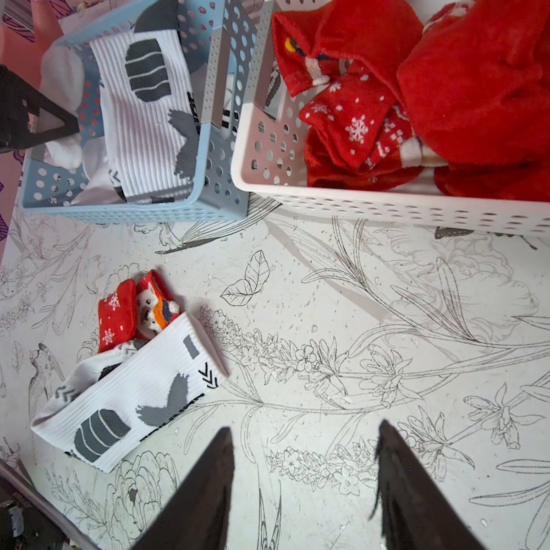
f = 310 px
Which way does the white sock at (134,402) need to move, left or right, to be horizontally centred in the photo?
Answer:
right
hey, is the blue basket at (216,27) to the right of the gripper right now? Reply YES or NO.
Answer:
NO
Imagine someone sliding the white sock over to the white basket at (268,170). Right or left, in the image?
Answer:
right
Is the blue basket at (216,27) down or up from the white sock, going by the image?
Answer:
up
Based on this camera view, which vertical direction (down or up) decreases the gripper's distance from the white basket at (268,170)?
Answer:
up
